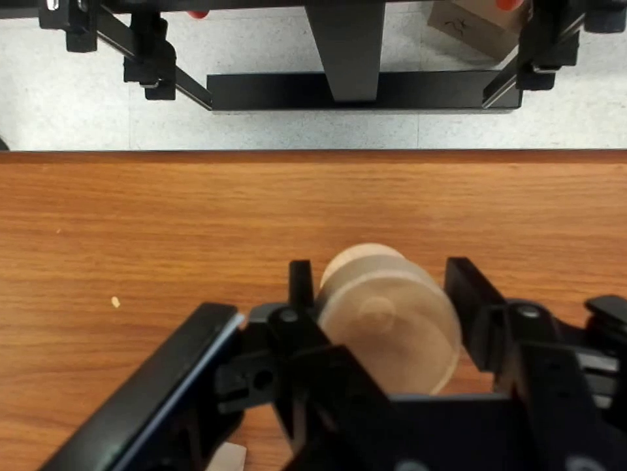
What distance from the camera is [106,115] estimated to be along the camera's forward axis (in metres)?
1.064

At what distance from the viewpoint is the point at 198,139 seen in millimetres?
1036

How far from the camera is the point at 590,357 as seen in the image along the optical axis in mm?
109

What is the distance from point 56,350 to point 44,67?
1.040 m

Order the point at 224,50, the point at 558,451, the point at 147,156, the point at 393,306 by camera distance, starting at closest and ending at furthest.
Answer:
1. the point at 558,451
2. the point at 393,306
3. the point at 147,156
4. the point at 224,50

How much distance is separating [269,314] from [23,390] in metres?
0.216

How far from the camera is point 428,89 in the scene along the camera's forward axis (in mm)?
931

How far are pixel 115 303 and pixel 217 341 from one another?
17.1cm

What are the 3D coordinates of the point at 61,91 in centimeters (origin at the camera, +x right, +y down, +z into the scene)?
(-57.0, -32.6, 107.5)

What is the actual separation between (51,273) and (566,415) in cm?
25.8

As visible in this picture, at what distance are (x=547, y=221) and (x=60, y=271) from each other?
0.825 ft

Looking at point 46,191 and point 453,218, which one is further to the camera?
point 46,191

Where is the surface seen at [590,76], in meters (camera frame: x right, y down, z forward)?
(0.518, -0.298, 0.910)

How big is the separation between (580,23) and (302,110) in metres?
0.746

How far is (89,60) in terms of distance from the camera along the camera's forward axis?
1.060m

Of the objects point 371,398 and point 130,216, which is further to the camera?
point 130,216

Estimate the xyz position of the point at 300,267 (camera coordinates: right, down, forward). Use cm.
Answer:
(-0.4, 1.1, 16.5)

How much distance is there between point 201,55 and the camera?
101.3 centimetres

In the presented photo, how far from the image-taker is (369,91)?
824 millimetres

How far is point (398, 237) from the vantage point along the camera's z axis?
0.775 feet

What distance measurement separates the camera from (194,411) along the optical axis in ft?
0.304

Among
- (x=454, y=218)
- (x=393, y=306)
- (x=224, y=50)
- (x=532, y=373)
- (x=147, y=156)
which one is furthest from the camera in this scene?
(x=224, y=50)

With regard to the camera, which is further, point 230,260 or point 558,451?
point 230,260
